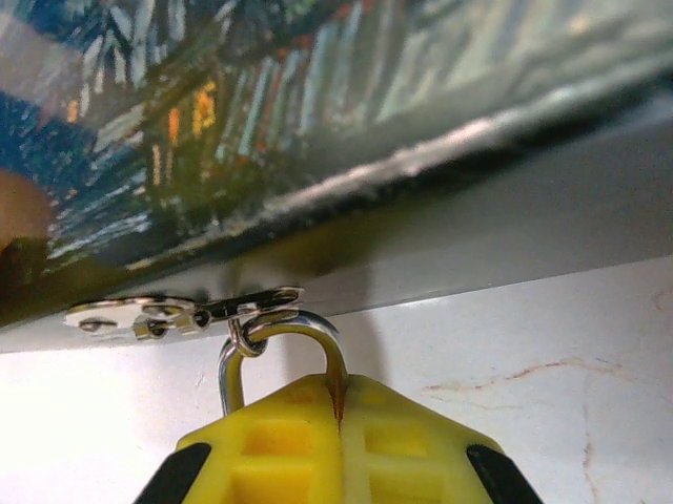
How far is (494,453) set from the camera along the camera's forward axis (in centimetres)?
6.2

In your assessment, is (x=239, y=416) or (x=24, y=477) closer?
(x=239, y=416)

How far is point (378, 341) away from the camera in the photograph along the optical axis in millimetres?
120

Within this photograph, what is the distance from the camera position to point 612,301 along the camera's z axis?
3.48 inches

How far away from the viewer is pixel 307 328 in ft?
0.285

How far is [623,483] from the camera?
0.274ft

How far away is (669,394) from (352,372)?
0.074m

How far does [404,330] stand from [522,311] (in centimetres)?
3.2

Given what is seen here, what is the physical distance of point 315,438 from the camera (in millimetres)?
67

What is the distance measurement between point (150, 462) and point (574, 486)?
0.528 feet

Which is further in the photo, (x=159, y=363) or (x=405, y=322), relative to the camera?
(x=159, y=363)

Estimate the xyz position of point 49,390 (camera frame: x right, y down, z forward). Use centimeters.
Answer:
(-16.5, 8.2, 23.8)

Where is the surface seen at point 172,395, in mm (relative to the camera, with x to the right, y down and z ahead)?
(-67, 61, 171)

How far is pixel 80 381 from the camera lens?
219 mm

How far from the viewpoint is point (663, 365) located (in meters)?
0.082

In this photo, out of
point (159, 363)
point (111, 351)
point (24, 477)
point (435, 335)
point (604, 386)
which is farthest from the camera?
point (24, 477)

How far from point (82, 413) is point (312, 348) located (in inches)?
6.18

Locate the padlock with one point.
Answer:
(315,326)
